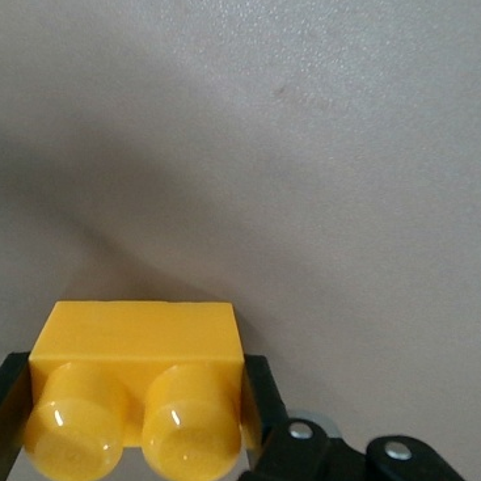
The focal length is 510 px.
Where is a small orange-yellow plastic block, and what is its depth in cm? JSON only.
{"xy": [129, 374], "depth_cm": 13.9}
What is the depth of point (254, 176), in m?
0.168
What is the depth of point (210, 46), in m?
0.158
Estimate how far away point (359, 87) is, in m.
0.160
